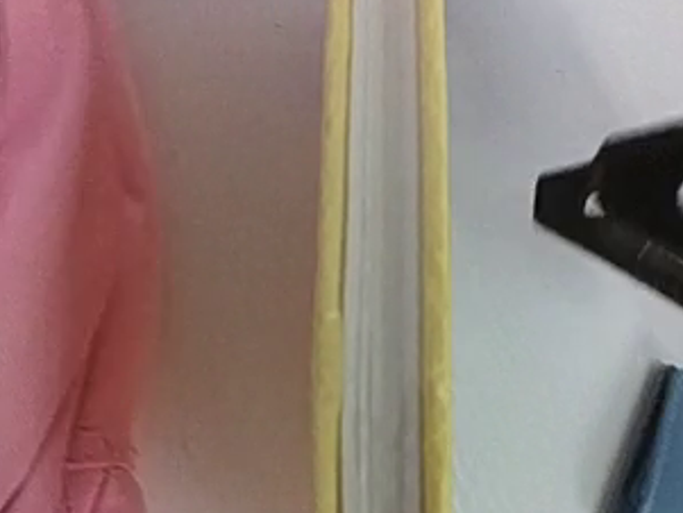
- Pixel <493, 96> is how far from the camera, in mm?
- ~272 mm.
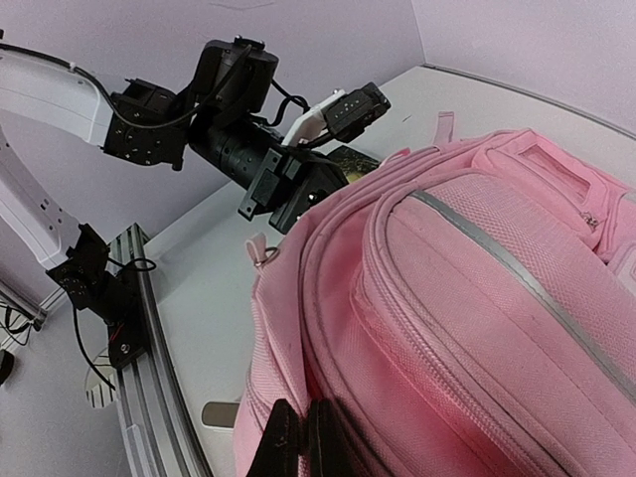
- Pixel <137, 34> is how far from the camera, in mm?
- ~429 mm.
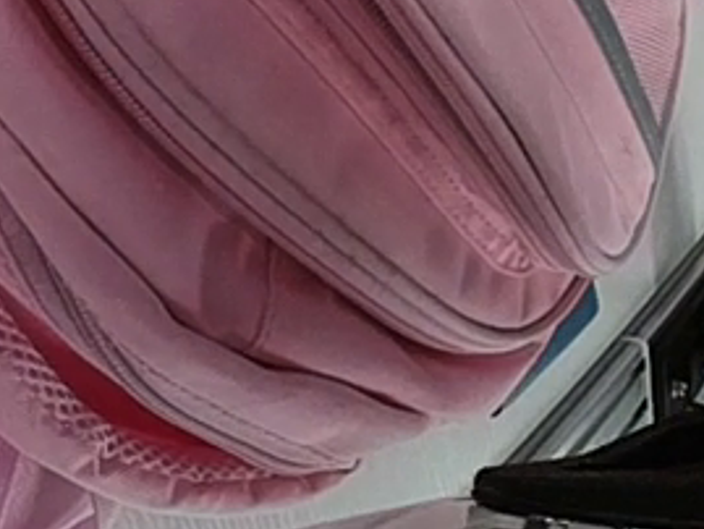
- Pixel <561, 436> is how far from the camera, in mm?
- ~480 mm.
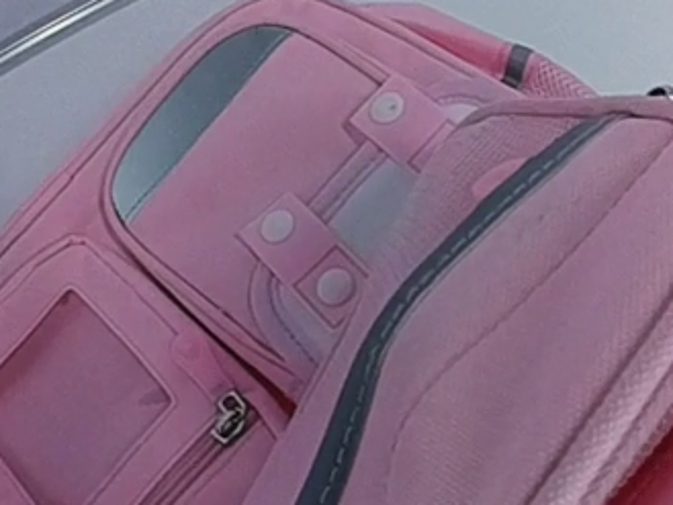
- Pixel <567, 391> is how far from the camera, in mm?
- ~86 mm.
